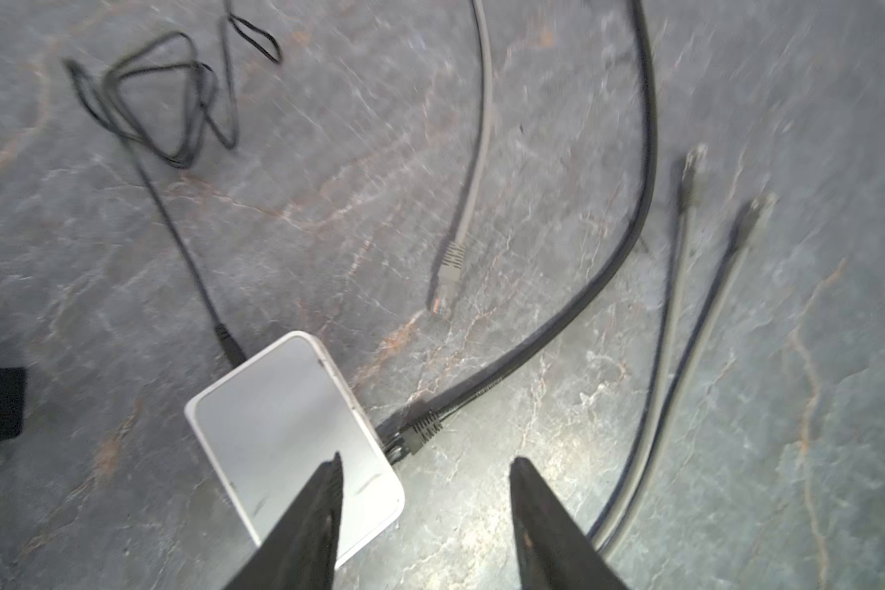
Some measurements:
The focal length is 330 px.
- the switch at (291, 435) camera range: 6.6in
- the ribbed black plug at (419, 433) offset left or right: right: 0.1in
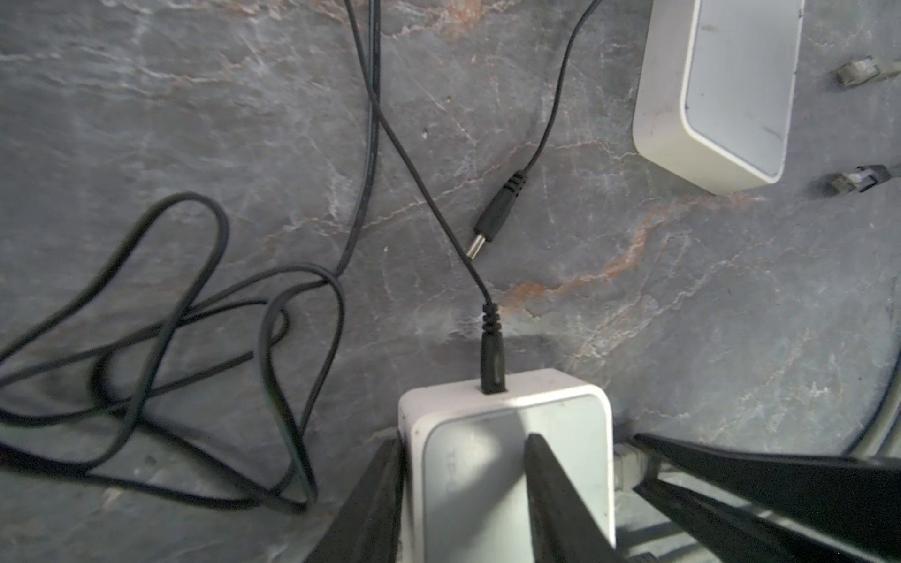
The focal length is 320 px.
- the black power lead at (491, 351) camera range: 4.0in
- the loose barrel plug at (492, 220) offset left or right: right: 0.6in
